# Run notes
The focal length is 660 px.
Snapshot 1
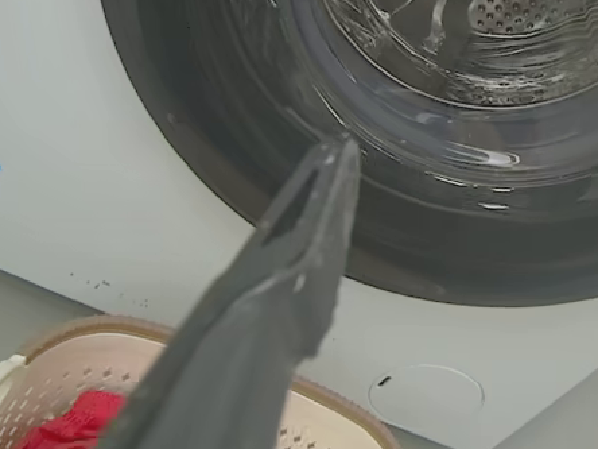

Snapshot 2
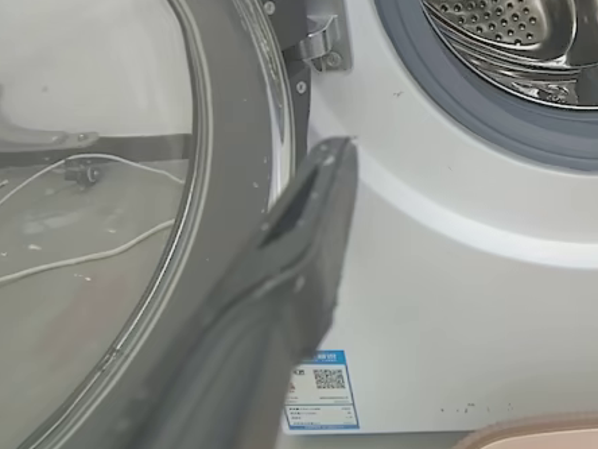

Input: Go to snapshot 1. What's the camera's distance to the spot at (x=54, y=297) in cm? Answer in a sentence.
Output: Its depth is about 69.8 cm.
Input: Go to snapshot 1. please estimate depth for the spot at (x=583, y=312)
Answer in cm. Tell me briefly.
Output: 56.9 cm.
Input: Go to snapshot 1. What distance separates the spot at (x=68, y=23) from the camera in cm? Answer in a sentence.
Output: That's 48.3 cm.
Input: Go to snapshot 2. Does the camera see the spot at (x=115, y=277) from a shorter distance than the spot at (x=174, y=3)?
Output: No.
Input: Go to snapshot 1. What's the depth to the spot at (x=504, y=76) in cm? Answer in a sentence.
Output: It's roughly 49.8 cm from the lens.
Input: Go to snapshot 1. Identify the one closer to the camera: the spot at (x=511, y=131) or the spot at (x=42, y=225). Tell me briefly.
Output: The spot at (x=511, y=131).
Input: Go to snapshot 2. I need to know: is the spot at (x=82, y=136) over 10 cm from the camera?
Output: Yes.
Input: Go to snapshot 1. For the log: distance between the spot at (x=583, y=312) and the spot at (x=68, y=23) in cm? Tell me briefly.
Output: About 46.1 cm apart.
